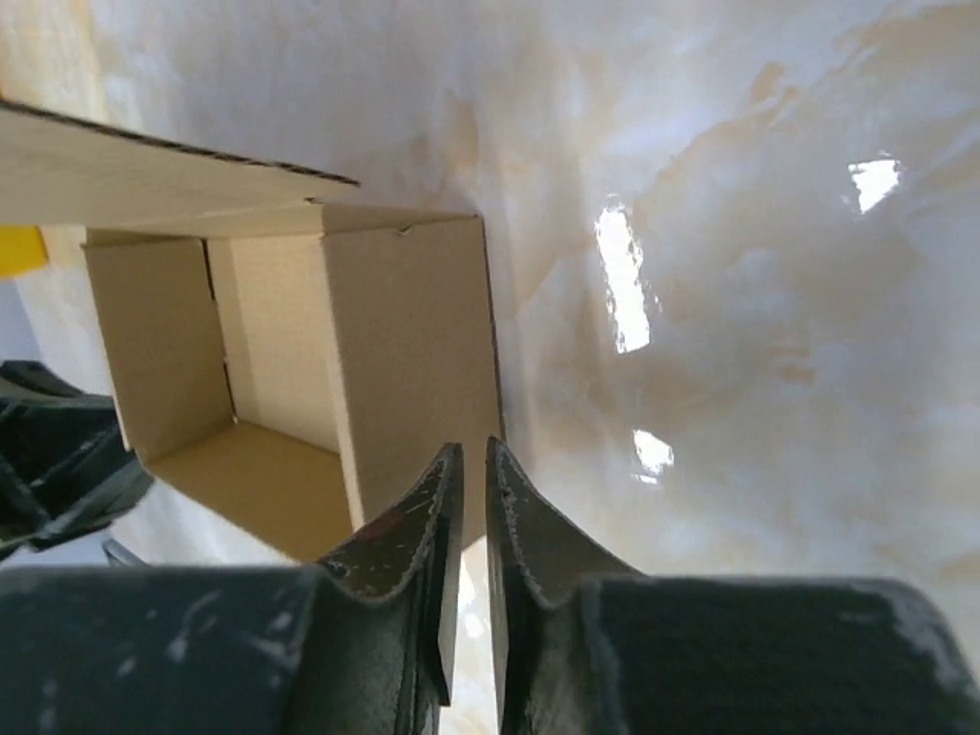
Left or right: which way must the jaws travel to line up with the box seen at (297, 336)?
left
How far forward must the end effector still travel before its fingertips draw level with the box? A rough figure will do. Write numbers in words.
eighty-seven millimetres
